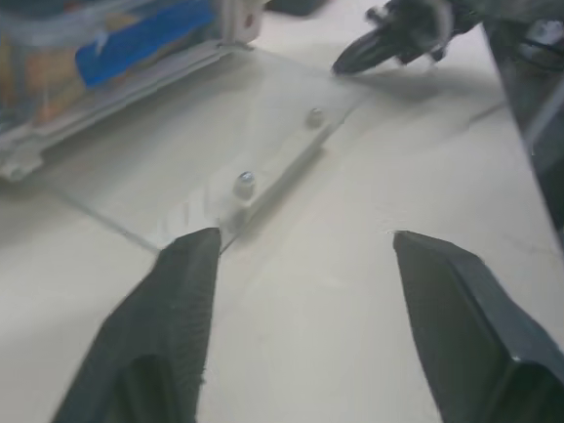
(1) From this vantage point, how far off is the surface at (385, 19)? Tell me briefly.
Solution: Close to 36.7 centimeters.
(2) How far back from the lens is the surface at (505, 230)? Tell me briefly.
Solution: The depth is 26.4 centimeters.
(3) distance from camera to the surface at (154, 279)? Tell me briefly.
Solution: Around 7.3 centimeters.
